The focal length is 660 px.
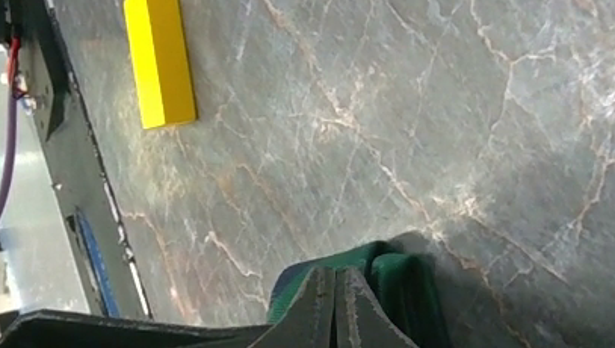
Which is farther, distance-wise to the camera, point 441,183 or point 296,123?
point 296,123

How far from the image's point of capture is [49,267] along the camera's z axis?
562mm

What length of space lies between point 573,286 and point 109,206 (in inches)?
11.76

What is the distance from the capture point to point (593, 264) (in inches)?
4.29

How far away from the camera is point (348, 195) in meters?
0.170

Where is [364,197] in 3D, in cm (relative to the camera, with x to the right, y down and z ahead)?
(1.5, 0.6, 16.3)

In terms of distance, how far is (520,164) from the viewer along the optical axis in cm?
12.0

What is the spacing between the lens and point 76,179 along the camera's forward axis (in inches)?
16.53

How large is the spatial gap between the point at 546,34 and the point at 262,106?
0.347 feet

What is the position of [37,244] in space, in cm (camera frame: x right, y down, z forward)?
(-24.1, 6.4, 59.5)

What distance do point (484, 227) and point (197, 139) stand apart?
0.144 m

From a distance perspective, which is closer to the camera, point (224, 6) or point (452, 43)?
point (452, 43)

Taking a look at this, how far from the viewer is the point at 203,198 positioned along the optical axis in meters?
0.255

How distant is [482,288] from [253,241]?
10.5 cm

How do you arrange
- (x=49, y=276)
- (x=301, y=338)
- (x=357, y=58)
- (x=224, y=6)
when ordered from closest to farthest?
(x=301, y=338) → (x=357, y=58) → (x=224, y=6) → (x=49, y=276)

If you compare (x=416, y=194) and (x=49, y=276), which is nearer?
(x=416, y=194)

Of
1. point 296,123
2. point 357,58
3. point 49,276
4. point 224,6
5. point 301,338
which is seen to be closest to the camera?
point 301,338

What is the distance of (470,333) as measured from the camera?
0.138 meters

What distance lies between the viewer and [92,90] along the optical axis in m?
0.366

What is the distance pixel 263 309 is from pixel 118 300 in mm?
192

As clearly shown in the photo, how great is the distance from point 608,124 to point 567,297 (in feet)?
0.106

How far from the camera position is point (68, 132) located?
41.8 centimetres

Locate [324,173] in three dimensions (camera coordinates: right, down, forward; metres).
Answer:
(0.005, 0.000, 0.178)
